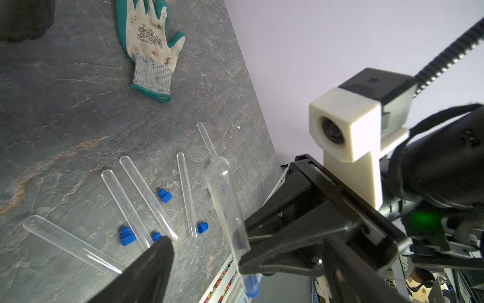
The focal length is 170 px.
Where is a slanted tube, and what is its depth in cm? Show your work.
Position in the image: (152, 201)
Endpoints: (122, 156), (176, 239)
Size in the image = √((176 − 122)² + (239 − 156)²) = 99 px
Actual size ≈ 15.2 cm
Depth = focal length × actual size ÷ size in the image = 170 × 15.2 ÷ 99 = 26.1 cm
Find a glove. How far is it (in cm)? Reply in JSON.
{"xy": [142, 17], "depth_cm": 30.7}
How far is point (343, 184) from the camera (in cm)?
12.9
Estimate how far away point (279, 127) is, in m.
0.683
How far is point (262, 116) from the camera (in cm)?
65.0
